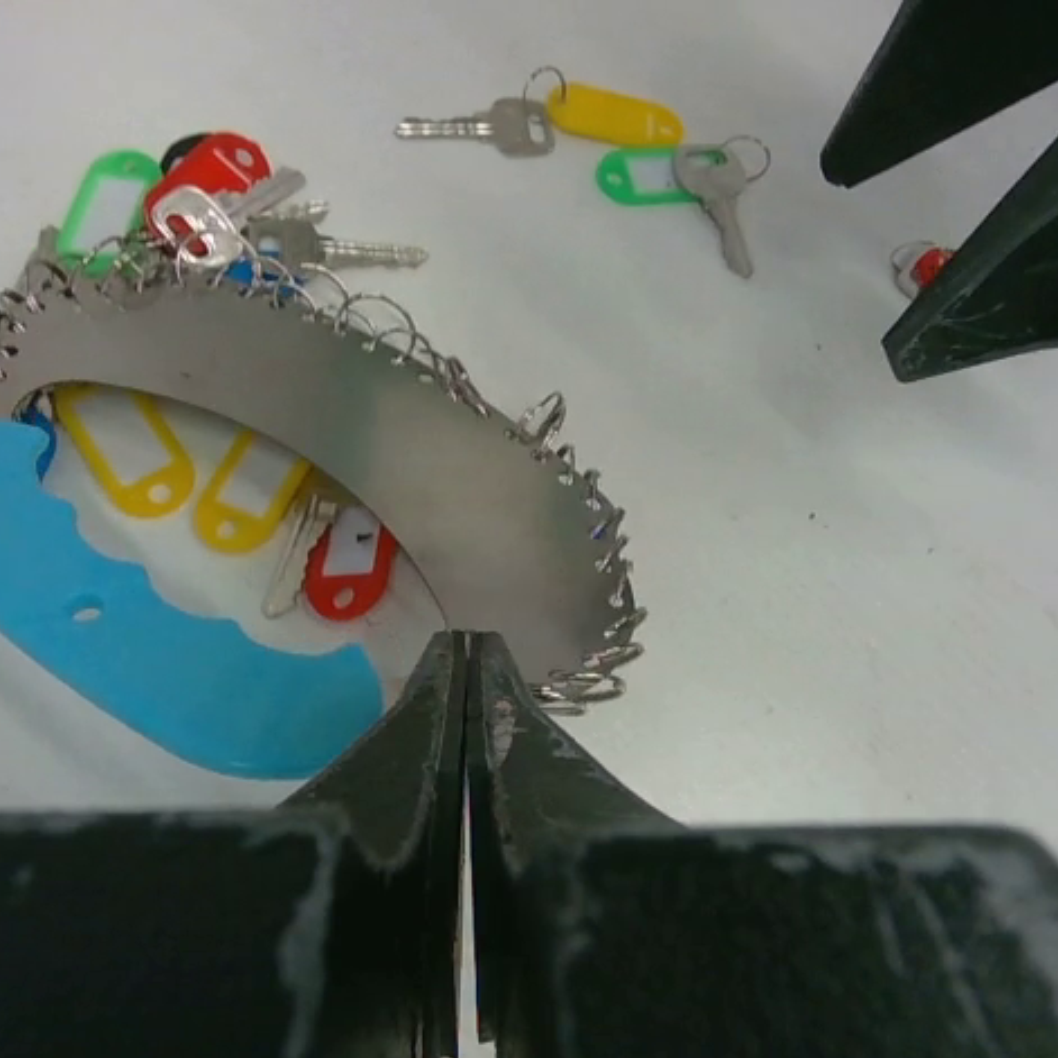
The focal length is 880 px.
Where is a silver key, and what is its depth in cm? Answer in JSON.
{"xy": [515, 124], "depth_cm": 29.4}
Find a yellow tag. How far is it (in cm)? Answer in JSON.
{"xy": [585, 111], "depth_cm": 29.8}
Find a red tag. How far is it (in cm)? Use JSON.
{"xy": [349, 562], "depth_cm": 21.9}
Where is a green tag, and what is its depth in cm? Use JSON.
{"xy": [104, 212], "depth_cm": 25.8}
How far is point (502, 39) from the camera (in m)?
0.311
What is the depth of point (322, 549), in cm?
22.0
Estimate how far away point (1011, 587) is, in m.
0.250
